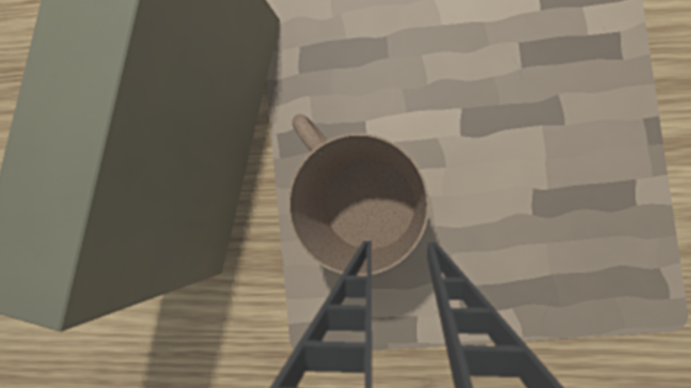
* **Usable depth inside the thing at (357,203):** 2.8 inches
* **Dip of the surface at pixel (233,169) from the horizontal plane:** 90 deg
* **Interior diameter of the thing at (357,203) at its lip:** 3.0 inches
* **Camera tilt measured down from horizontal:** 81 deg
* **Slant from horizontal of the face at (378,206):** 0 deg
